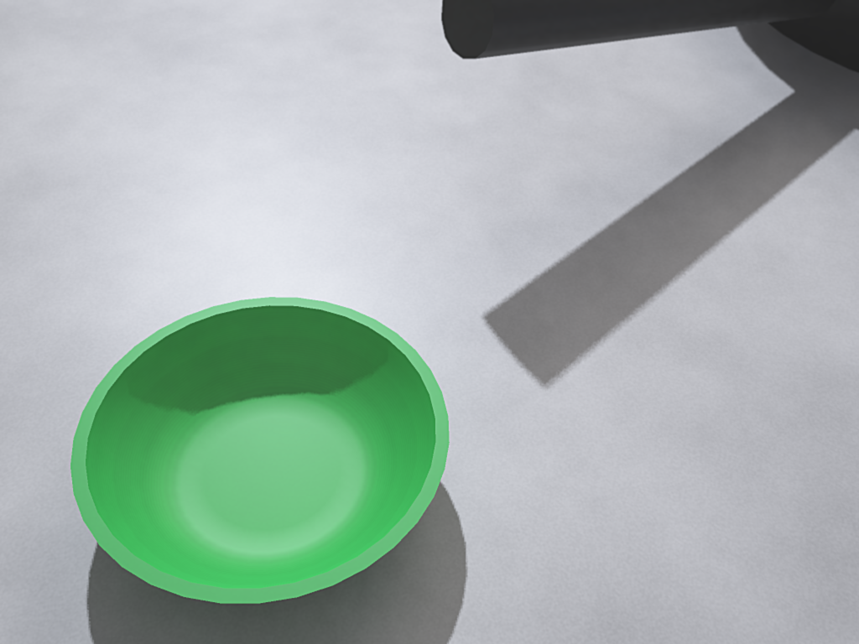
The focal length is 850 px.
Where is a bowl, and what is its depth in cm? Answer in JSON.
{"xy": [259, 449], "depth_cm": 20.1}
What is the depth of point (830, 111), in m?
0.323
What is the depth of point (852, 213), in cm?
28.0
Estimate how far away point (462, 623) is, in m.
0.178
